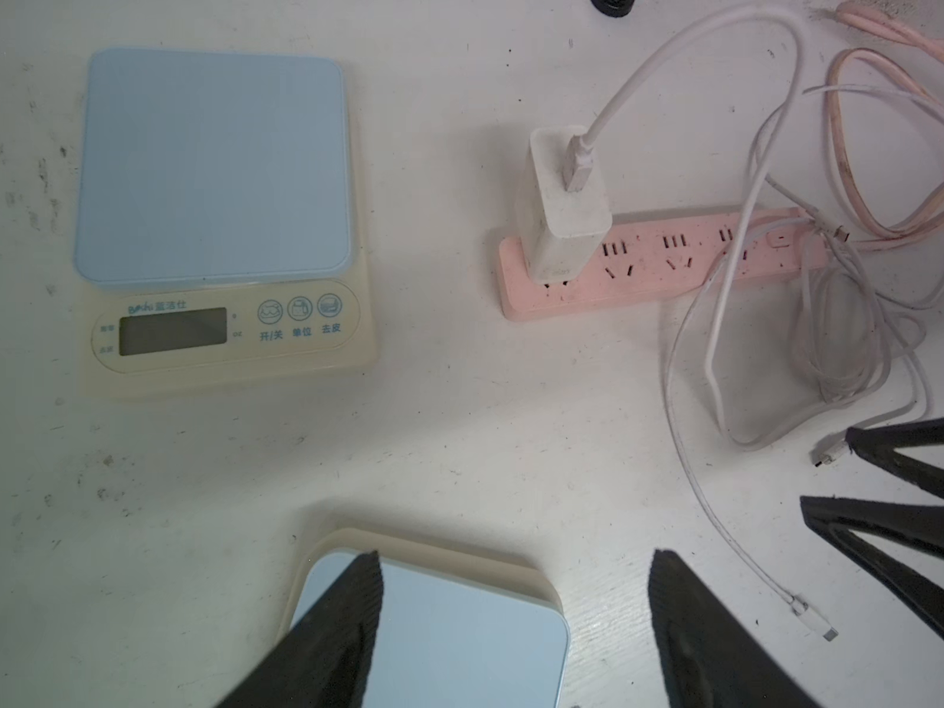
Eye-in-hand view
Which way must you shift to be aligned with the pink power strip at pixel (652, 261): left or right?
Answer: My answer: right.
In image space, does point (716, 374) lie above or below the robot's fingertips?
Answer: In the picture, point (716, 374) is above the robot's fingertips.
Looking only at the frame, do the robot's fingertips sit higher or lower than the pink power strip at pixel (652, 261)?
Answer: The robot's fingertips are lower in the frame.
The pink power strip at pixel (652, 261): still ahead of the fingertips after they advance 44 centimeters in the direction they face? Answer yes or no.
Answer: no
